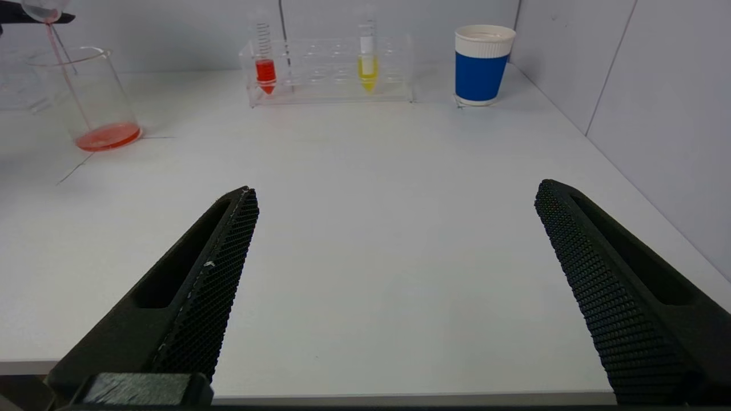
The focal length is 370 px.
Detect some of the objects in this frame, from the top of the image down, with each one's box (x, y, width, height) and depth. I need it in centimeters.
test tube: [358, 8, 20, 86], 50.7 cm
test tube: [255, 18, 21, 76], 52.1 cm
blue paper cup: [455, 25, 61, 81], 46.4 cm
clear test tube rack: [239, 35, 174, 73], 61.4 cm
clear glass beaker: [27, 47, 115, 104], 41.3 cm

